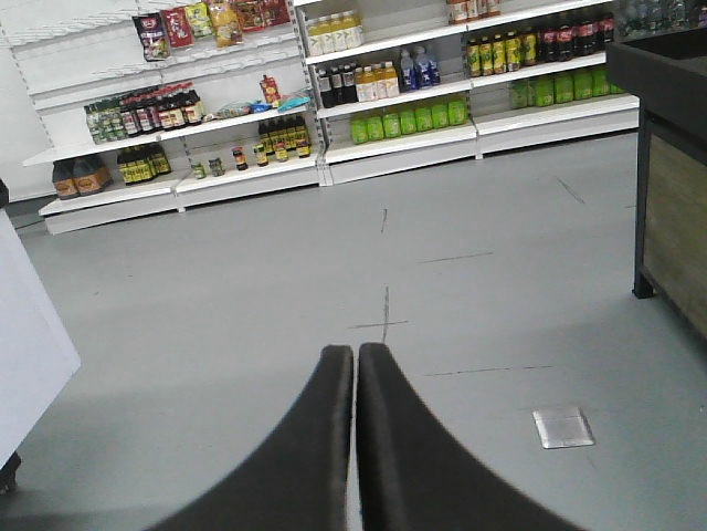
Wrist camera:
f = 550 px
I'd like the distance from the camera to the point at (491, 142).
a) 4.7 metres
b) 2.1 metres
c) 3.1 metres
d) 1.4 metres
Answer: c) 3.1 metres
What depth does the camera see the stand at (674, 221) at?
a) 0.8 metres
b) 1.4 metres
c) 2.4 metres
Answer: b) 1.4 metres
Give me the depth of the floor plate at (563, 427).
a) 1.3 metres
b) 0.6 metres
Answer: a) 1.3 metres
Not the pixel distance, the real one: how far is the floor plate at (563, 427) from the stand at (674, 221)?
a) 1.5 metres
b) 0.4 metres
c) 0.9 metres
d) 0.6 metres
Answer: d) 0.6 metres
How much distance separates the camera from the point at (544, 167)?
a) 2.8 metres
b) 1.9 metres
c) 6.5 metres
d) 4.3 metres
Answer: a) 2.8 metres
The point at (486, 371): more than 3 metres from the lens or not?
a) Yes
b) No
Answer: b) No
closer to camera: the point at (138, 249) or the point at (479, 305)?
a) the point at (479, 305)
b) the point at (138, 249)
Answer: a) the point at (479, 305)
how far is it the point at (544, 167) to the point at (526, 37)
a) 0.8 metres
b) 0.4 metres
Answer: a) 0.8 metres
